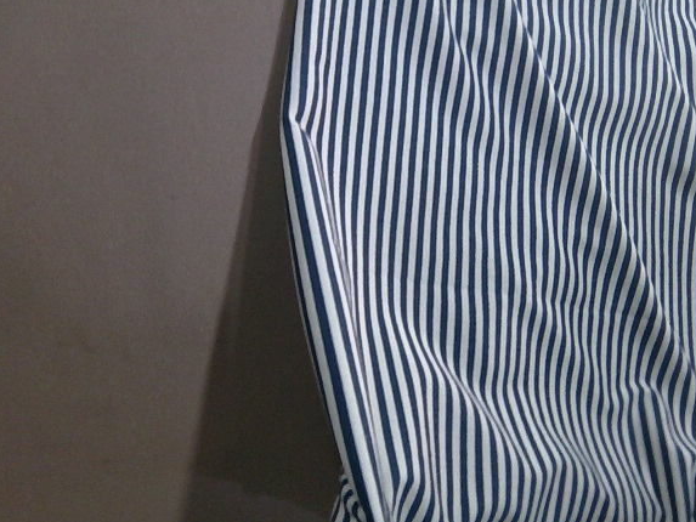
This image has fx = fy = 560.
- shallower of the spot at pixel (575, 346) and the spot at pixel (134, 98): the spot at pixel (134, 98)
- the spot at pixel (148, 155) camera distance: 20 centimetres
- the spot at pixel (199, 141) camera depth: 20 centimetres
